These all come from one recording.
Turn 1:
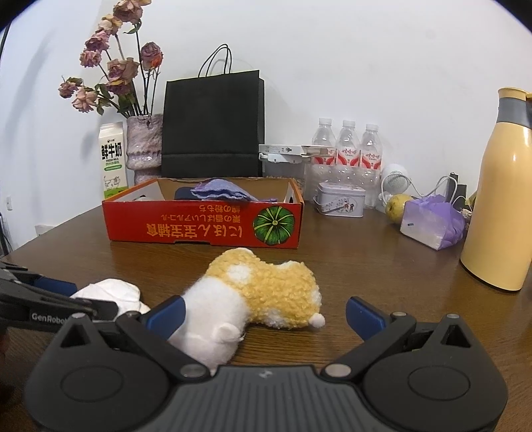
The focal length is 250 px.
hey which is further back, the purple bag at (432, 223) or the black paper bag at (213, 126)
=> the black paper bag
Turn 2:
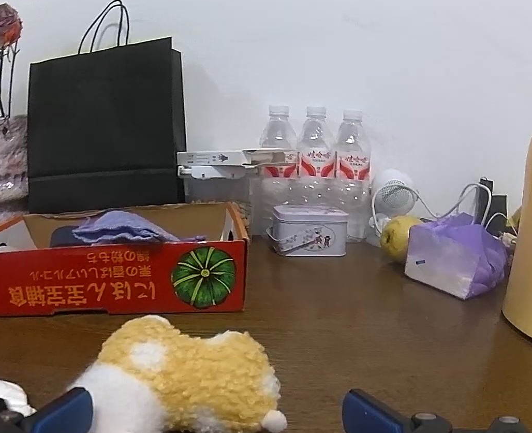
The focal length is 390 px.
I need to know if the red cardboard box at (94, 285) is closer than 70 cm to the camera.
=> yes
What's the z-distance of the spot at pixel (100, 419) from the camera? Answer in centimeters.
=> 13.8 cm
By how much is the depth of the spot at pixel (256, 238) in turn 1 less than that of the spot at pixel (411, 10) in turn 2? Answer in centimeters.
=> 26.3 cm
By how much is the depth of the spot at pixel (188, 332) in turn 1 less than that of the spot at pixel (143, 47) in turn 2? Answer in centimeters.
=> 36.8 cm
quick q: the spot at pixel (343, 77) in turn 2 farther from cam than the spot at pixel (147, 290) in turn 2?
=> yes
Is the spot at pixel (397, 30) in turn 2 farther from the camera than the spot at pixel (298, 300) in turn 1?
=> yes
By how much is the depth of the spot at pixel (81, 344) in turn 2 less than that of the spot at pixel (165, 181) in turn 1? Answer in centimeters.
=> 27.1 cm
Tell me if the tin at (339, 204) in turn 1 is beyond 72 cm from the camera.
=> no
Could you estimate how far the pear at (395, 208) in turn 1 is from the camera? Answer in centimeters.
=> 47.2 cm
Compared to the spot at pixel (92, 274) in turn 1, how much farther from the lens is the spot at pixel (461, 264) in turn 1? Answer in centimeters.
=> 5.5 cm
